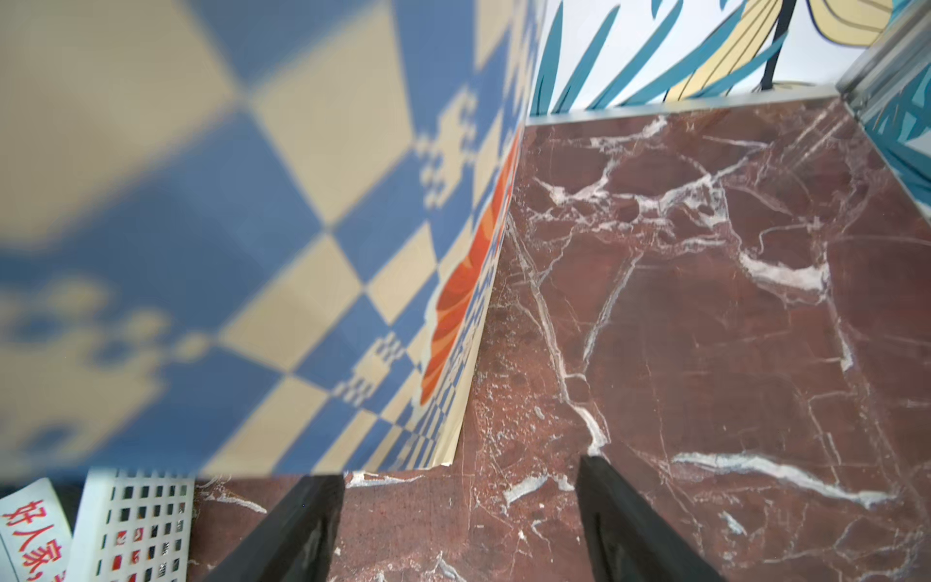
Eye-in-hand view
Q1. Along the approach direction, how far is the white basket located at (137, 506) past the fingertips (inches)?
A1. 2.2 inches.

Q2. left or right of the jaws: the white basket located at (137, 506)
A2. Left.

